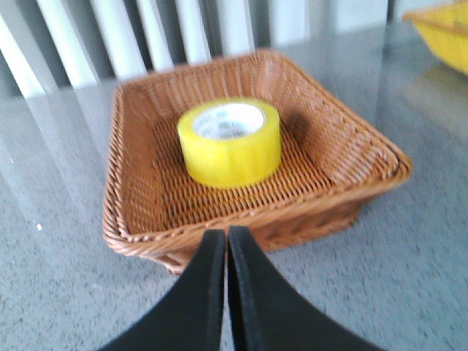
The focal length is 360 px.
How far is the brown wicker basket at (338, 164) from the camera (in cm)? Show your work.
Actual size ≈ 23.8 cm
Edge pixels: (107, 187), (367, 124)
Apparent size = √((367 − 107)² + (187 − 124)²) = 268 px
Depth = focal length × actual size / apparent size = 360 × 23.8 / 268 = 32.0 cm
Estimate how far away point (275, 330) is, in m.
0.063
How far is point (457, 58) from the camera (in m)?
0.516
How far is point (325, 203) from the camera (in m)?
0.251
